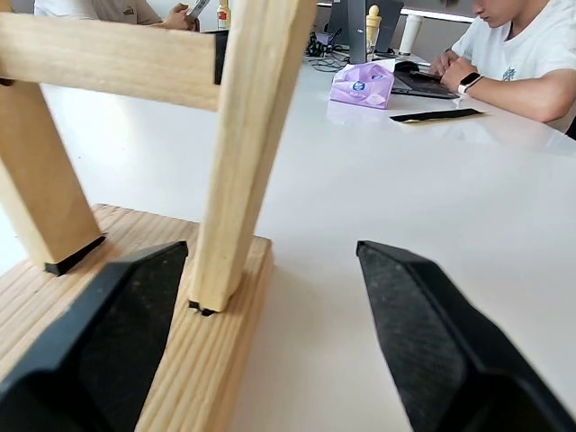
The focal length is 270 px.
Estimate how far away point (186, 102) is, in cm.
10.3
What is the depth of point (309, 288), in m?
0.19
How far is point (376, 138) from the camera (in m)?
0.44
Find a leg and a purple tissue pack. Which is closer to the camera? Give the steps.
Leg: pixel (268, 35), depth ≈ 8.1 cm
Purple tissue pack: pixel (364, 85), depth ≈ 55.5 cm
Depths: 8.1 < 55.5
Closer: leg
